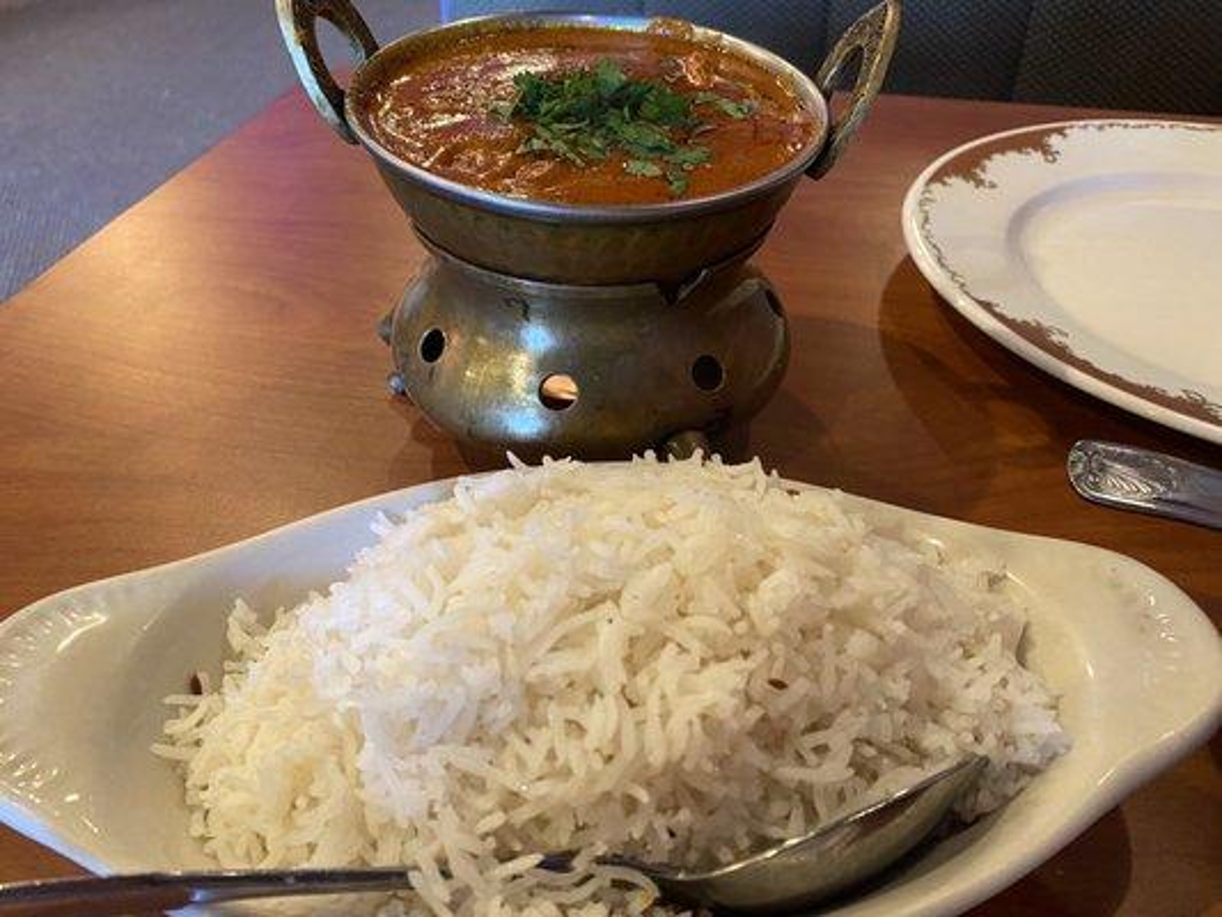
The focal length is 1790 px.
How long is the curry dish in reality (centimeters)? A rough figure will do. 13
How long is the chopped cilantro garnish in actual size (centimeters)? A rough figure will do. 7
